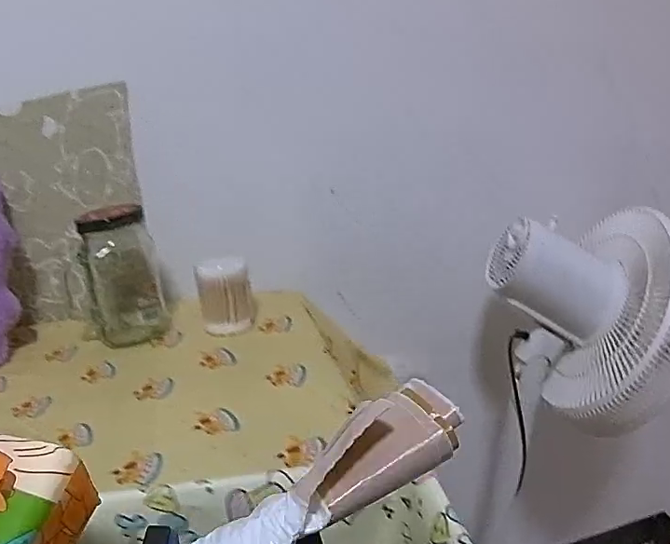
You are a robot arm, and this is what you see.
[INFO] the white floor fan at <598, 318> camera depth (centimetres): 62.4
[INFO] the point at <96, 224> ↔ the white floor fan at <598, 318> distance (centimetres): 55.7
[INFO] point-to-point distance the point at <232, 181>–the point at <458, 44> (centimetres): 34.3
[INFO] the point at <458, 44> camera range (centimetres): 69.7
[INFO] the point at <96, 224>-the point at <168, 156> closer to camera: point at <96, 224>
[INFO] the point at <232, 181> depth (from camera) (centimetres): 67.8
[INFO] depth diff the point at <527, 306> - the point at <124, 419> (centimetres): 20.6
